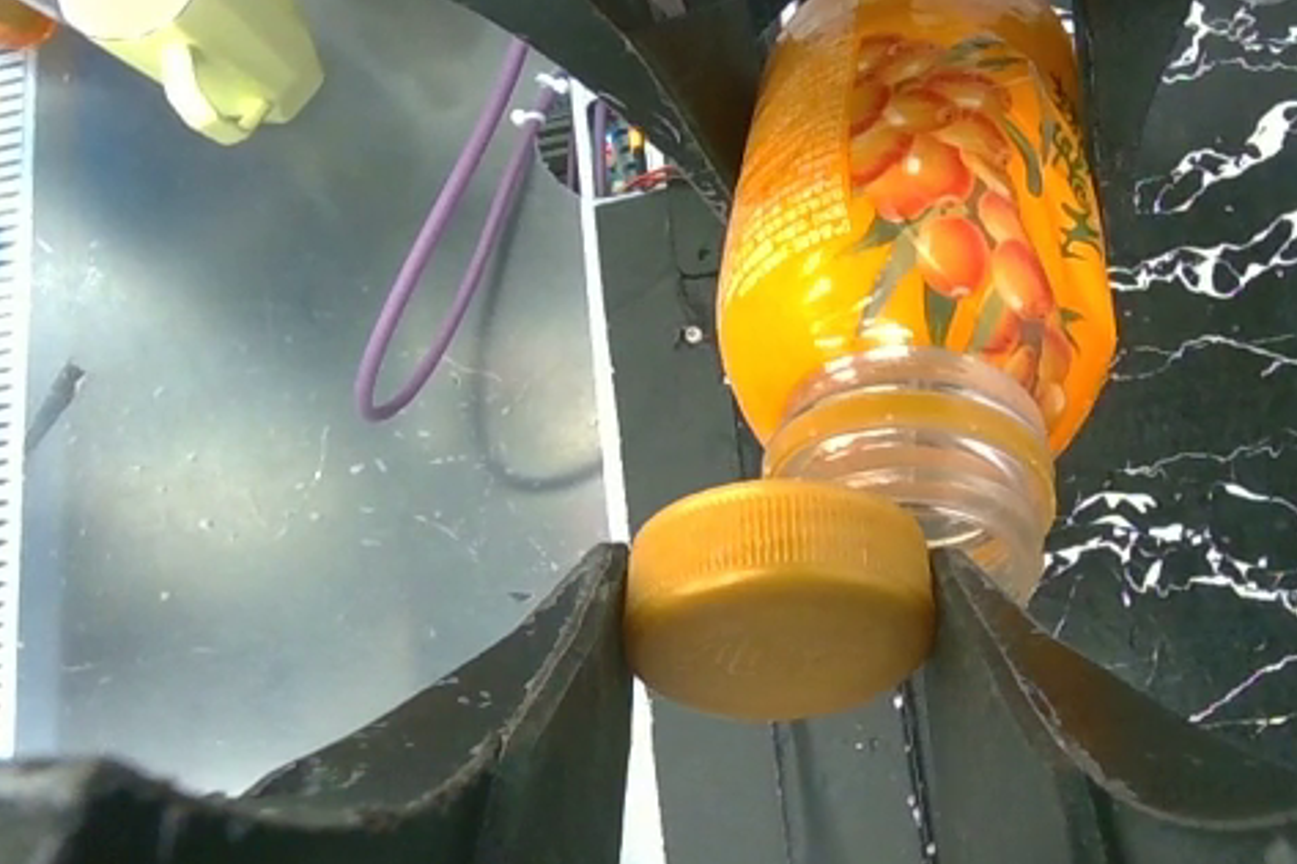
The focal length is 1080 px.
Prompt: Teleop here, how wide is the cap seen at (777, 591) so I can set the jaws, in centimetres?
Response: 3.5 centimetres

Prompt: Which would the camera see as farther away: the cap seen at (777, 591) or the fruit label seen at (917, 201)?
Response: The fruit label

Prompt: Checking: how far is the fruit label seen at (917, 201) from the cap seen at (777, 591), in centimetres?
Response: 6.1 centimetres

